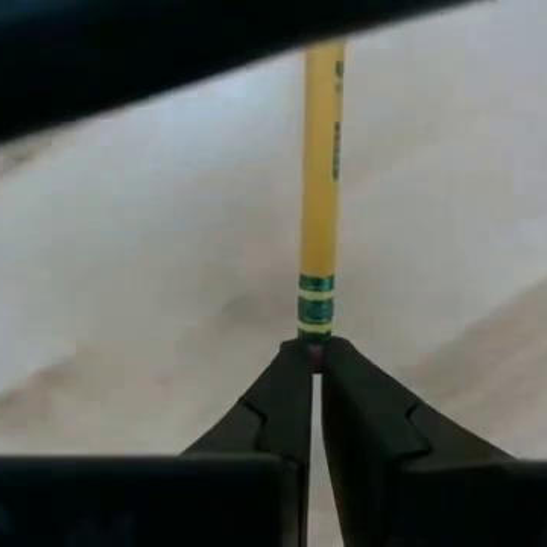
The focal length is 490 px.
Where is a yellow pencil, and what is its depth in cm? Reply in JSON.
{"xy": [325, 55], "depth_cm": 9.9}
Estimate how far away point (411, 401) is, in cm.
7.4
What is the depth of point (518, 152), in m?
0.118
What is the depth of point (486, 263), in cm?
12.2
